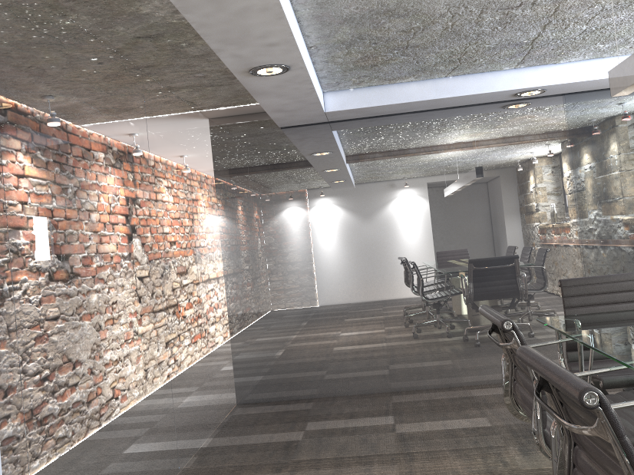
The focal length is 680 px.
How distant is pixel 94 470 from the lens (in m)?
2.60

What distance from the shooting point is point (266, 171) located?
16.6 ft

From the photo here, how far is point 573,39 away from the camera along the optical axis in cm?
393

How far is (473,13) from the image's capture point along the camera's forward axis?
10.7ft

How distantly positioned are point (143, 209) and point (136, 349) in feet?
2.39

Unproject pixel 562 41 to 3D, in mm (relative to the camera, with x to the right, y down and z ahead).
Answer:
(1418, -1137, 3933)

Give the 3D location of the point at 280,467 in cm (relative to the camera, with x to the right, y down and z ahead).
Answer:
(-19, 118, 352)

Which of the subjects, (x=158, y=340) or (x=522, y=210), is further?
(x=522, y=210)

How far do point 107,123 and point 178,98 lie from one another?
1289 millimetres

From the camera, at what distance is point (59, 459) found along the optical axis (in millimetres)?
2335

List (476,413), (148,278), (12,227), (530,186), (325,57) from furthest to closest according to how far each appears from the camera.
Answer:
(530,186)
(476,413)
(325,57)
(148,278)
(12,227)

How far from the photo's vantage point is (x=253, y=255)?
5.07m

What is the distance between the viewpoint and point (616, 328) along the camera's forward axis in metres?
2.49

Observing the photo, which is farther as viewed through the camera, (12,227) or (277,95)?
(277,95)

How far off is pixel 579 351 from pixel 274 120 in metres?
2.63

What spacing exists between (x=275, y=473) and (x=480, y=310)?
5.02ft

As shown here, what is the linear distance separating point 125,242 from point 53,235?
0.71 meters

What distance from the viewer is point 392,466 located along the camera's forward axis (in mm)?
3366

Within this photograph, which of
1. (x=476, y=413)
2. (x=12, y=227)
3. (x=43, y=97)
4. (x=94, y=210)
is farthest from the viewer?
(x=476, y=413)

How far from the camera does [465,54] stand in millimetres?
3995

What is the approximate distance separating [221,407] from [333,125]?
2159mm

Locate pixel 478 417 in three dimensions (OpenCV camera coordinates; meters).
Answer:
(0.96, 1.07, 4.08)

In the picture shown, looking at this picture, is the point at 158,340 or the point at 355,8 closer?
the point at 355,8
